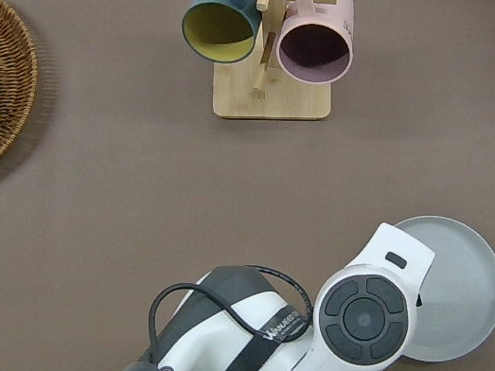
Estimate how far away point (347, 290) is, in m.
0.513
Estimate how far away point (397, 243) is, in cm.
66.4
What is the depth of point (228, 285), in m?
0.559
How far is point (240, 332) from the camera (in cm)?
54.5
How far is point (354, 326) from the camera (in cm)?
50.4
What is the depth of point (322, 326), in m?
0.509
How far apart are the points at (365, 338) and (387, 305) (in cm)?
3.1
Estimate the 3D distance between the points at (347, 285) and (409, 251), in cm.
16.4
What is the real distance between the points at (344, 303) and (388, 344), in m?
0.046
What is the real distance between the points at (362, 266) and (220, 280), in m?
0.122
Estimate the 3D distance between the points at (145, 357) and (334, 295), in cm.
15.4
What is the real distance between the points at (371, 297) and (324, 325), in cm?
4.3
